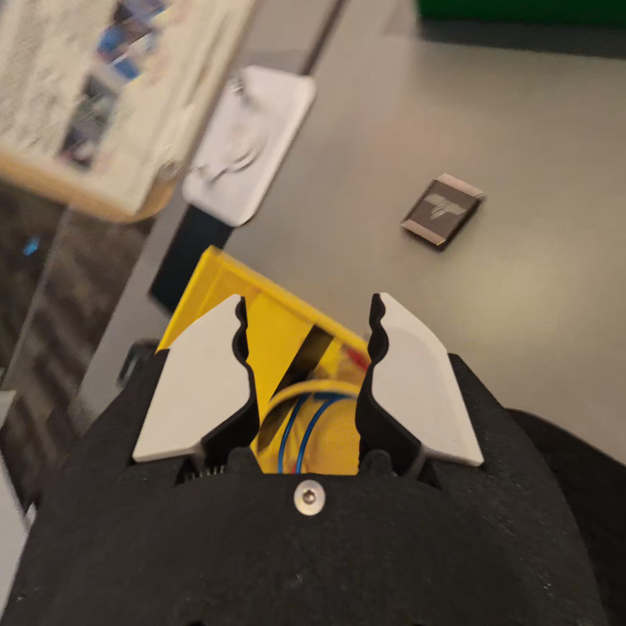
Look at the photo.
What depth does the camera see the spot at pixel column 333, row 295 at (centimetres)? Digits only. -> 33.0
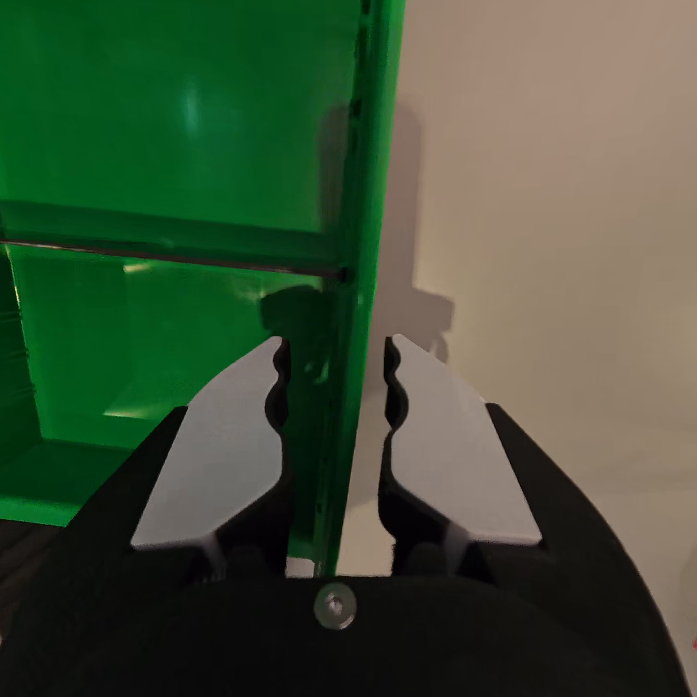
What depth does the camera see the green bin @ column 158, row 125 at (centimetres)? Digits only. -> 17.3
